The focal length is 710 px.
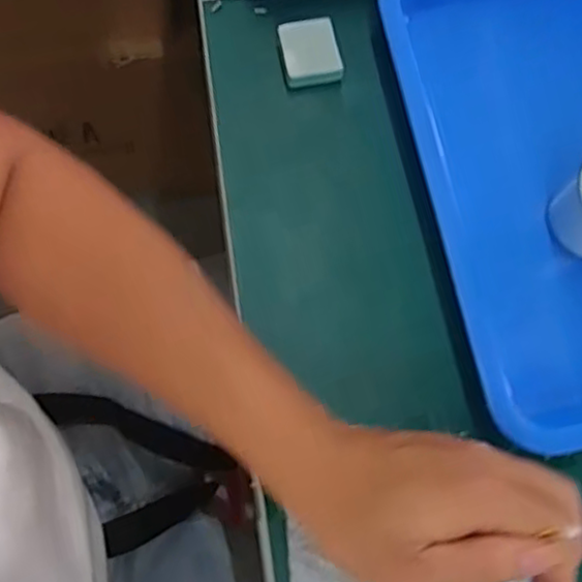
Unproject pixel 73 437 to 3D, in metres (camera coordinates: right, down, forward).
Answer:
(-0.157, 0.106, 0.522)

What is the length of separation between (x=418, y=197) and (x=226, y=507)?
308 millimetres

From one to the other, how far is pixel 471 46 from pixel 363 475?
1.085ft

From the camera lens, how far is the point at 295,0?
500 millimetres

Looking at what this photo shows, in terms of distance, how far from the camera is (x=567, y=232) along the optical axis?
451 millimetres

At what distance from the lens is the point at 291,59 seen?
475mm

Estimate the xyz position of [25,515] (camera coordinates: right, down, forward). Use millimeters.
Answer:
(-136, 115, 371)

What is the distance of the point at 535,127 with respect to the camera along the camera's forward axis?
0.51m

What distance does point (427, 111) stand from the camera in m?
0.51

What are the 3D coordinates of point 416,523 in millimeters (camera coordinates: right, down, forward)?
(54, 99, 302)

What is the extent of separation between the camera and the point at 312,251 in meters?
0.46

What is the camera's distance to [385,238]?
18.89 inches

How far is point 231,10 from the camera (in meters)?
0.50

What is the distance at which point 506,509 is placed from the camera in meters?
0.30
